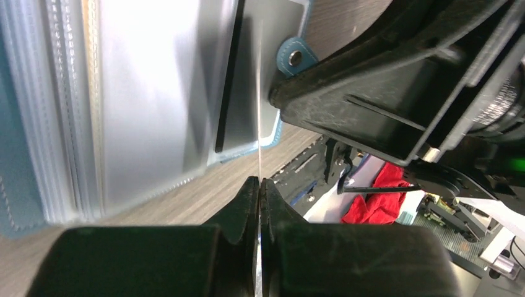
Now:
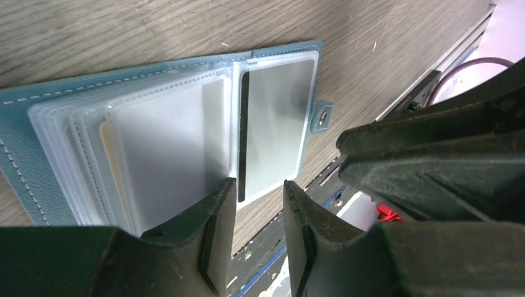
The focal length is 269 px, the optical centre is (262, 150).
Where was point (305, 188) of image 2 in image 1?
[281, 170]
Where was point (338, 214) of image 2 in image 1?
[307, 213]
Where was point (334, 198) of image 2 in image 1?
[306, 192]
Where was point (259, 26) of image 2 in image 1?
out of view
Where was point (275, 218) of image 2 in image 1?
hidden
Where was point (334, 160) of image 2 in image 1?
[309, 146]
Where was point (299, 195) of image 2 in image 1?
on the gripper
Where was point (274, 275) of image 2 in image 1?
hidden
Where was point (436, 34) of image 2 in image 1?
hidden
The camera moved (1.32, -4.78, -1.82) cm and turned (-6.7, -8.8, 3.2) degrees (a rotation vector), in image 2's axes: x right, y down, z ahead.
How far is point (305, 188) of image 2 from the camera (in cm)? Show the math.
In image 1: (281, 170)
Lens distortion: small
Without the rotation = (281, 170) rotated by (6.7, 8.8, -3.2) degrees = (324, 136)
Disparity in y = 136 - 188 = -52 px
Pixels from centre = 136 - 150 = -14 px
Depth = (focal length · move down - pixels from centre · move ahead) / disparity = (269 · (-4.78) - (-14) · (-1.82)) / (-52) = (-1285.82 - 25.48) / (-52) = -1311.3 / (-52) = 25.2 cm
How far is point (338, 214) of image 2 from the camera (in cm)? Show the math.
In image 1: (307, 213)
Lens distortion: small
Without the rotation = (307, 213) rotated by (6.7, 8.8, -3.2) degrees = (352, 179)
Disparity in y = 179 - 214 = -35 px
Pixels from centre = 179 - 150 = 29 px
Depth = (focal length · move down - pixels from centre · move ahead) / disparity = (269 · (-4.78) - 29 · (-1.82)) / (-35) = (-1285.82 - (-52.78)) / (-35) = -1233.04 / (-35) = 35.2 cm
